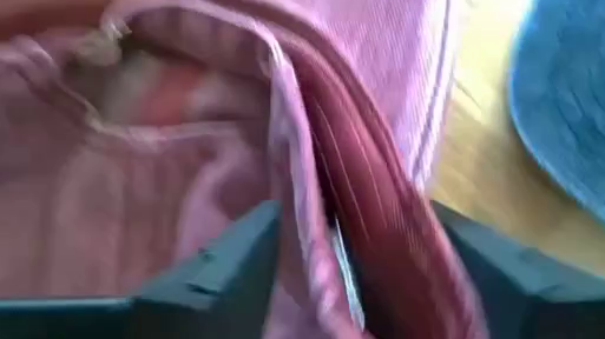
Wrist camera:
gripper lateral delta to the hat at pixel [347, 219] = left by 0.002 meters
